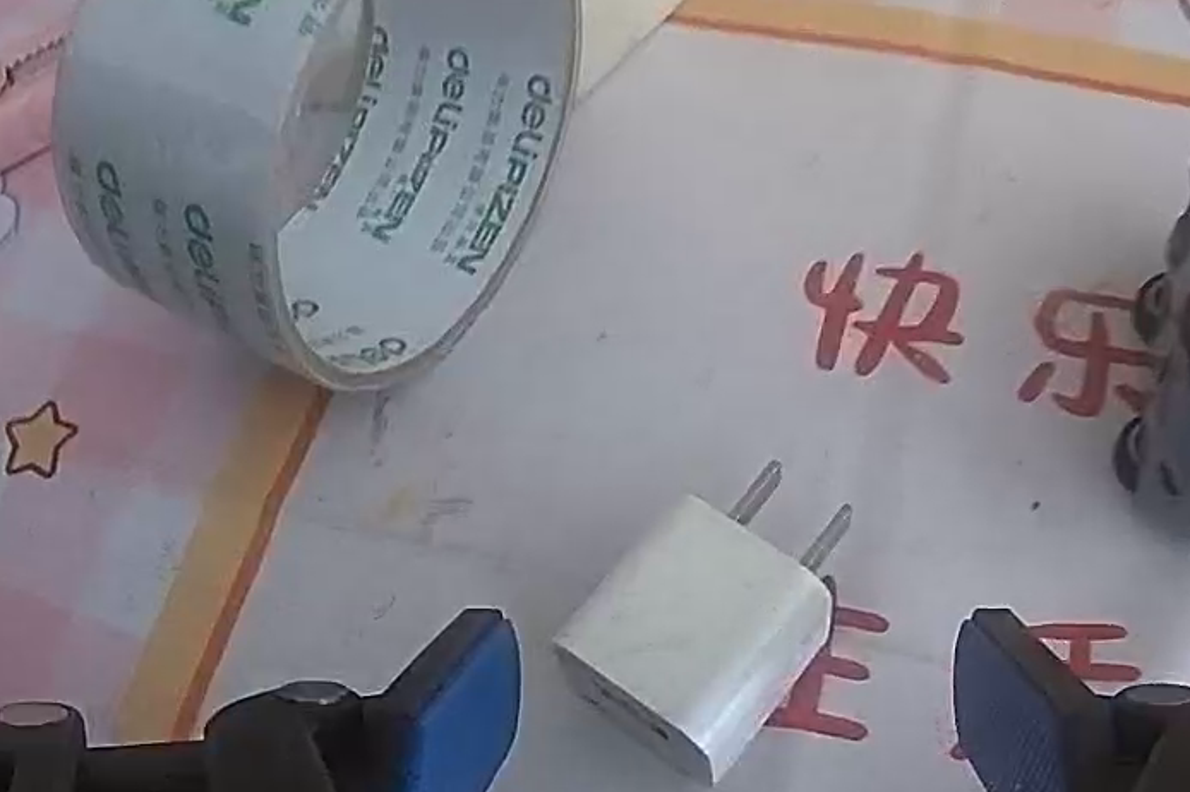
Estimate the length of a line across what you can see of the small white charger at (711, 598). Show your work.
Physical span ≈ 2.8 cm
Endpoints: (638, 542), (804, 669)
Span in the image = √((804 − 638)² + (669 − 542)²) = 209 px
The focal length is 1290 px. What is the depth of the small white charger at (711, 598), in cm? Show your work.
Distance from the camera = focal length × physical span ÷ span in the image = 1290 × 2.8 ÷ 209 = 17.3 cm
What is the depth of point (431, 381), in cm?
21.7
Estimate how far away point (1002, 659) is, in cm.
12.0
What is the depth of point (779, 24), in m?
0.265
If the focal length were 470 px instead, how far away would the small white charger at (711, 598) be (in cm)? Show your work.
Distance from the camera = focal length × physical span ÷ span in the image = 470 × 2.8 ÷ 209 = 6.3 cm
